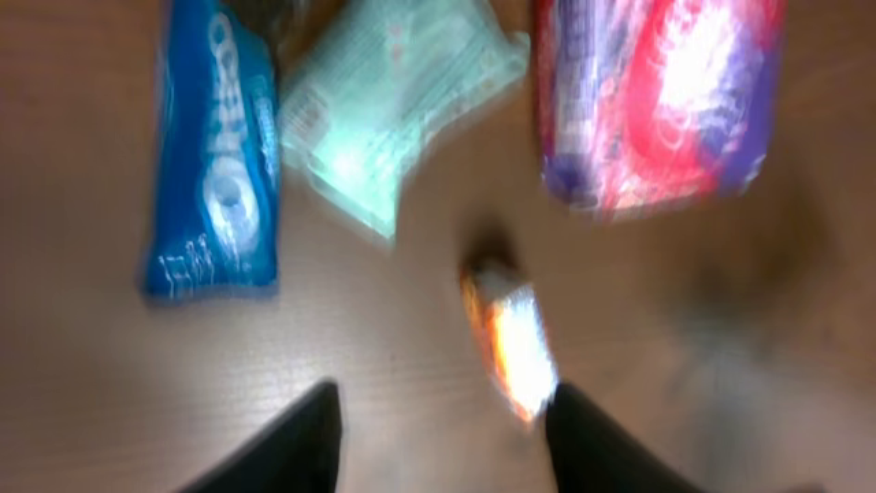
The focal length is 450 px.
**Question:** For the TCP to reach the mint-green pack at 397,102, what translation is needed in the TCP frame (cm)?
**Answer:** 1.9 cm to the left, 4.3 cm up and 14.0 cm forward

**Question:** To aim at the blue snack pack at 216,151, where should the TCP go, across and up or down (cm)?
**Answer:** 9.6 cm to the left and 2.6 cm up

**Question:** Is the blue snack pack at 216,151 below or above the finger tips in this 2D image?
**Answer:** above

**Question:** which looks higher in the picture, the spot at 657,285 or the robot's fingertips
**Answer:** the spot at 657,285

